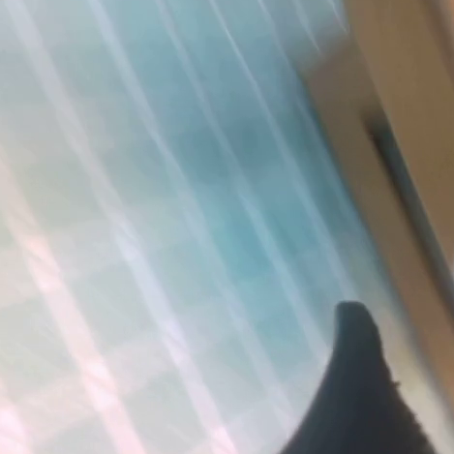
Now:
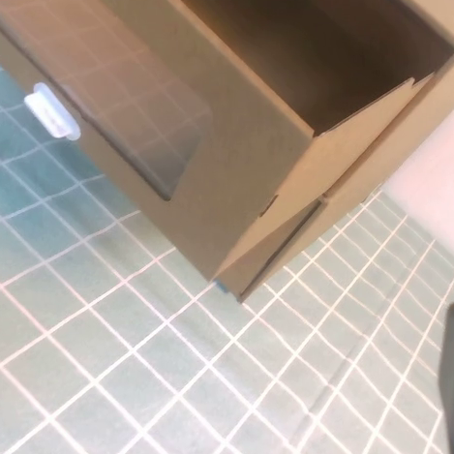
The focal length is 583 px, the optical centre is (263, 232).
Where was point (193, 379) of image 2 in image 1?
out of view
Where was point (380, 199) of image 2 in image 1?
out of view
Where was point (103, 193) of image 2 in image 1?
[357, 289]
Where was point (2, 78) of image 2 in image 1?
[271, 71]
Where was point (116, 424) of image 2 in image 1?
out of view
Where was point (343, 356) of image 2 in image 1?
out of view
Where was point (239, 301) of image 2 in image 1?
out of view
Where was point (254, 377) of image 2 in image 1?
out of view
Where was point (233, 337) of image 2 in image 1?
out of view
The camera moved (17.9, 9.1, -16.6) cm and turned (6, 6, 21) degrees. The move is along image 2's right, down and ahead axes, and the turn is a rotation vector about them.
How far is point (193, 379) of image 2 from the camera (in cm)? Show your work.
In image 1: out of view, so can't triangulate
Estimated depth ≈ 44.6 cm
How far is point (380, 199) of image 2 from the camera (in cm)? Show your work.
In image 1: out of view, so can't triangulate
Estimated depth ≈ 76.8 cm
